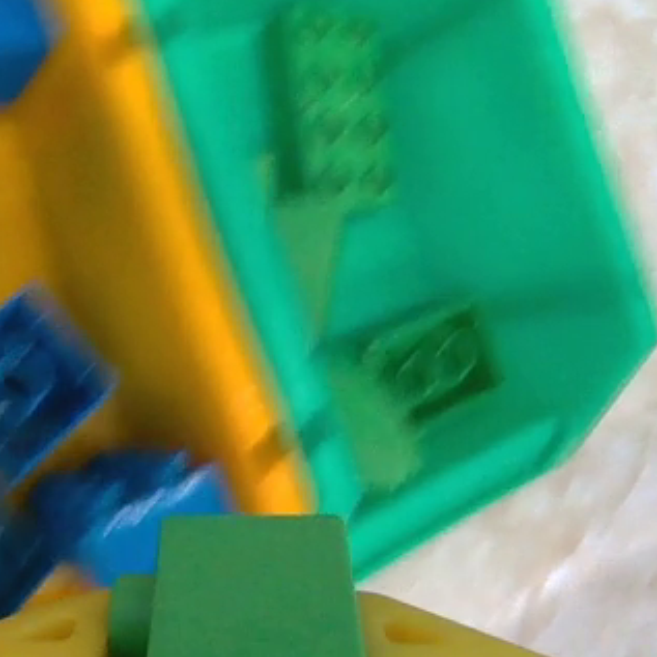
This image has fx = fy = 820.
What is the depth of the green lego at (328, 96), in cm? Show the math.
Real size ≈ 5.9 cm
Edges: (321, 7), (336, 195)
Size in the image = sqrt((336 - 321)^2 + (195 - 7)^2) = 189 px
Distance = focal length * real size / size in the image = 820 * 5.9 / 189 = 25.6 cm
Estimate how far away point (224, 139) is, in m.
0.170
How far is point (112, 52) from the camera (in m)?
0.163
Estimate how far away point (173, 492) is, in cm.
17.3
